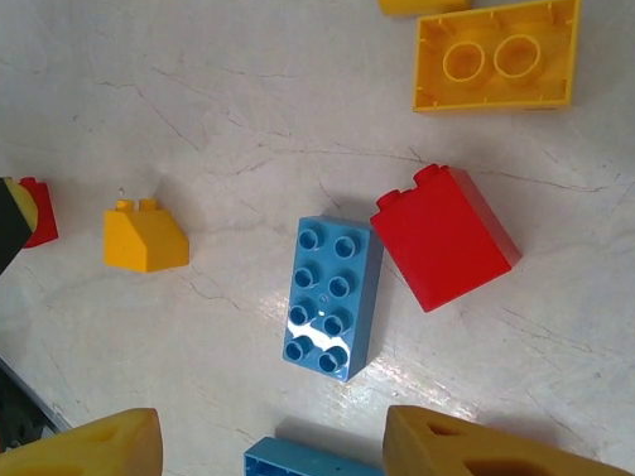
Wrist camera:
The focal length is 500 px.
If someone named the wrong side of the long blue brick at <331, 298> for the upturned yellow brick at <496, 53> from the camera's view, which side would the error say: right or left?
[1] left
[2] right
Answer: 1
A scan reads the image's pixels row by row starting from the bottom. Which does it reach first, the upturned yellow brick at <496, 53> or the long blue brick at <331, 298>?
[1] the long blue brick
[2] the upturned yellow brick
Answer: 1
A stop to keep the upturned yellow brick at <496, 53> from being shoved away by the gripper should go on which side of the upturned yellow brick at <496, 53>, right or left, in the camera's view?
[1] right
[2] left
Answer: 1
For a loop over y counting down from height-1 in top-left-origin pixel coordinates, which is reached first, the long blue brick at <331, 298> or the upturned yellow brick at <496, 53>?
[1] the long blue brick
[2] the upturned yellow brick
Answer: 1
